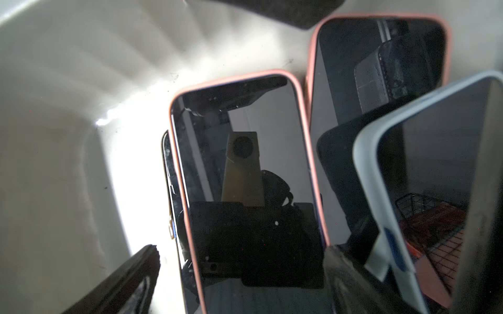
**what in-plane offset gets the end effector aligned with the pink phone at 259,186 in the wrist cam view
Answer in inches. Number only. Count right and down as positive.**
0.3, -1.0

**What's the camera's distance to the pink phone at 259,186? Answer in inches. Number only.**
4.1

